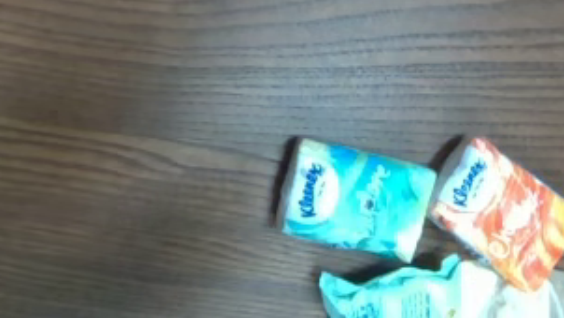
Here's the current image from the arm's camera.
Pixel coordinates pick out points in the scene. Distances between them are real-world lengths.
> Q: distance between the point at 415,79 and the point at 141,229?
about 17.7cm
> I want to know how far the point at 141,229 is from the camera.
about 33.5cm
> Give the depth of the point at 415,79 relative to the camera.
about 35.2cm
